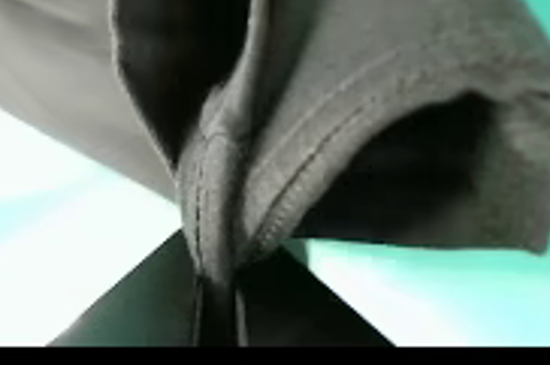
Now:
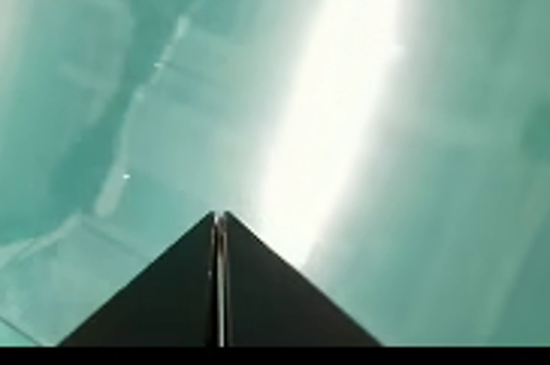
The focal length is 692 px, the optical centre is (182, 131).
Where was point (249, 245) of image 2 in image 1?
on the gripper
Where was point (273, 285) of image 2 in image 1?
on the gripper
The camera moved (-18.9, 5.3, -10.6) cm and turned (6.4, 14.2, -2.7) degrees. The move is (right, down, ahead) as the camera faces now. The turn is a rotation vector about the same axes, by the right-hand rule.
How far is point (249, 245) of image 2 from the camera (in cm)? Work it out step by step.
Match in image 1: it moves with the camera, so can't triangulate
Estimated depth ~ 14.7 cm
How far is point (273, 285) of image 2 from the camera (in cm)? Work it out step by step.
Match in image 1: it moves with the camera, so can't triangulate
Estimated depth ~ 12.6 cm
